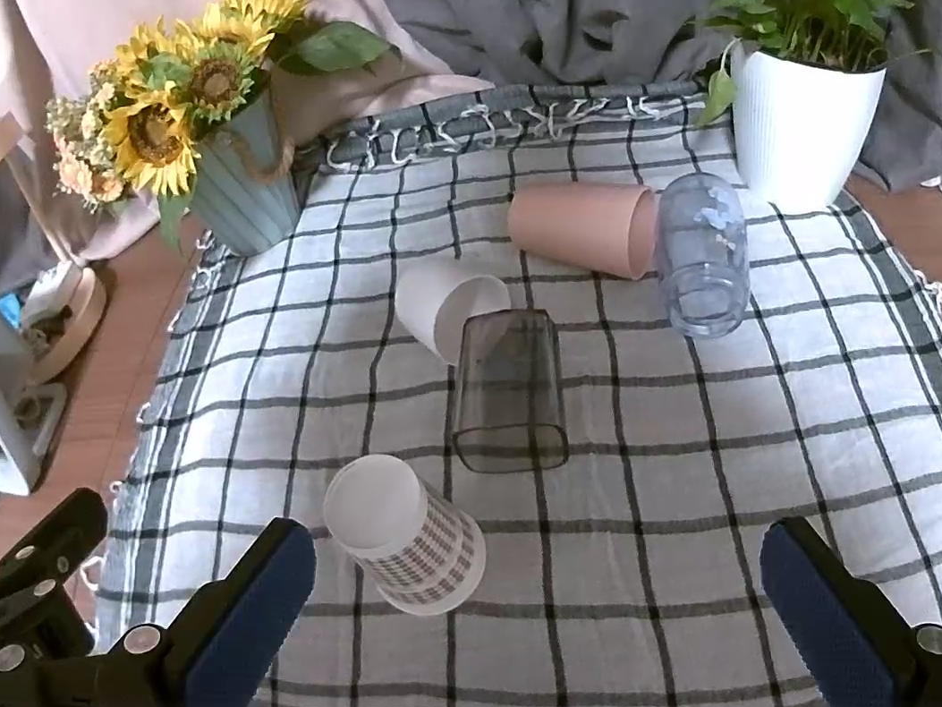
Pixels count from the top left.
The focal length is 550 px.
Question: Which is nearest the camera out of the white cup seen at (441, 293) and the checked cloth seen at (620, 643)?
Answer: checked cloth

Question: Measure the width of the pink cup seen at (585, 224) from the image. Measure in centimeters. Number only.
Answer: 6.5

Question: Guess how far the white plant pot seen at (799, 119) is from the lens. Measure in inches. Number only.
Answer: 15.0

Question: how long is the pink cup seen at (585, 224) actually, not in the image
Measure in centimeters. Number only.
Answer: 11.6

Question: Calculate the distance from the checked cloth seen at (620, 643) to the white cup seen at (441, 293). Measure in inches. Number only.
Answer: 9.6

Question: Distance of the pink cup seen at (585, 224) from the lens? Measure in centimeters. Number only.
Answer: 40.0

